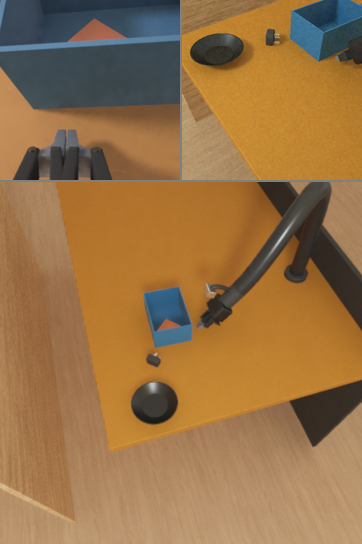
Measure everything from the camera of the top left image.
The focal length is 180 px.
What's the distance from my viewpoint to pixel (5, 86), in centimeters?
It's about 18.6 centimeters away.
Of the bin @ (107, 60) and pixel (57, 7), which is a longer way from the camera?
Pixel (57, 7), it's more distant.
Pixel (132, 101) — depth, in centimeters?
17.0 centimeters.
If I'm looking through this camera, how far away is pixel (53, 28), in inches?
Estimated at 8.6 inches.
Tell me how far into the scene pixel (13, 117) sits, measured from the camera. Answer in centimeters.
It's about 17.1 centimeters away.
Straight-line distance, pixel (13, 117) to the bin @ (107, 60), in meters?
~0.114 meters
